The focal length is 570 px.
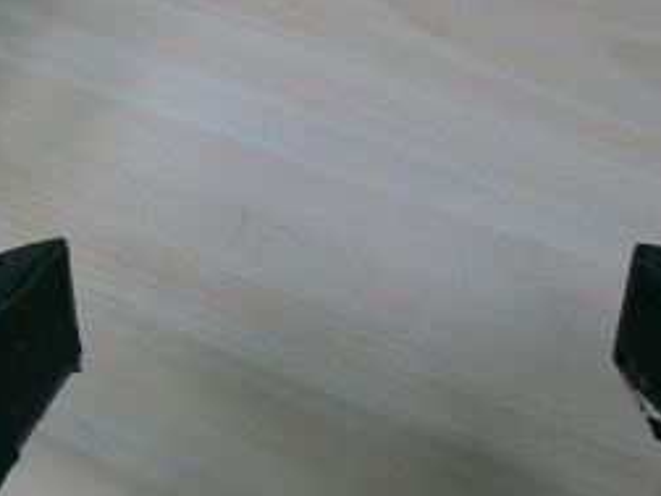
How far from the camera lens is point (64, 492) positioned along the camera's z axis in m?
0.117

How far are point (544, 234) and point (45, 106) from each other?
132 millimetres

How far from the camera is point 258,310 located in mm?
131

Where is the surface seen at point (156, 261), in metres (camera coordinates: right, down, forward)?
(-0.042, 0.003, 0.134)

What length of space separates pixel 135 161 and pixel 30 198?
2.7cm

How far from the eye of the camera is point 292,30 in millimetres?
157

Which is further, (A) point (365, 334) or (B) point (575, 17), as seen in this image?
(B) point (575, 17)

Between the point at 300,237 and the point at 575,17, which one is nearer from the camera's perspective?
the point at 300,237

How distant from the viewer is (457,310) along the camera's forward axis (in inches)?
5.23

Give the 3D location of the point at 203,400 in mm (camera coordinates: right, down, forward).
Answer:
(-28, 33, 124)

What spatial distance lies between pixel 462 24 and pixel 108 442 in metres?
0.139

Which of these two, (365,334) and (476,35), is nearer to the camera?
(365,334)

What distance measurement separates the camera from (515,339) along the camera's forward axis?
131mm

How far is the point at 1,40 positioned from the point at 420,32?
0.118 meters

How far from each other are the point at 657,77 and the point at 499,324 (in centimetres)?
8.3

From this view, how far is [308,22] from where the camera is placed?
0.519 ft

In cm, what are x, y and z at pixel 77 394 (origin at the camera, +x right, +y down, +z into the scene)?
(-5.6, 3.2, 12.3)

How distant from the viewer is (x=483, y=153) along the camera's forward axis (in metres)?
0.146

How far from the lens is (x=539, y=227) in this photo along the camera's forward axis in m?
0.140

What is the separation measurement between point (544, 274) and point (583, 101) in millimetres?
50

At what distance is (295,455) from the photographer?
0.398ft
